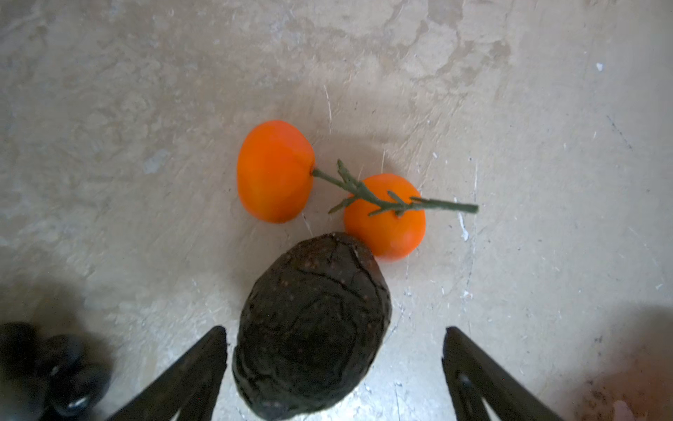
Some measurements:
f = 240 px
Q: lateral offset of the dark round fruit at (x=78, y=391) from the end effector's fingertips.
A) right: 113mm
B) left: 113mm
B) left: 113mm
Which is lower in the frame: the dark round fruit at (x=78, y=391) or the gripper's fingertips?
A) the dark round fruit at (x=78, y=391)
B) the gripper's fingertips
A) the dark round fruit at (x=78, y=391)
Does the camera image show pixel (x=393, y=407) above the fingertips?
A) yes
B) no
B) no
